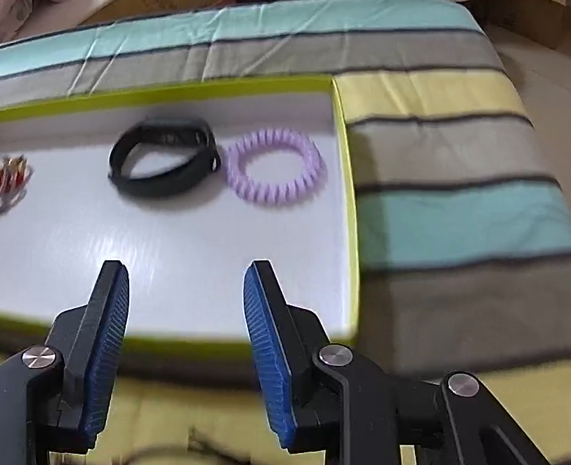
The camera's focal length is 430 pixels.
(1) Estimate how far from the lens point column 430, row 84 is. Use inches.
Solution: 10.7 in
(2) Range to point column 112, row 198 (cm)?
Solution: 23.8 cm
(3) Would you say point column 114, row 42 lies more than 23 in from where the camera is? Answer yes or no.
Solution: no
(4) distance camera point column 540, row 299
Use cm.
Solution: 18.6 cm
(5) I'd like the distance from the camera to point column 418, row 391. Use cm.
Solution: 8.4 cm
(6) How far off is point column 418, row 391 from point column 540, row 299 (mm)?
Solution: 142 mm
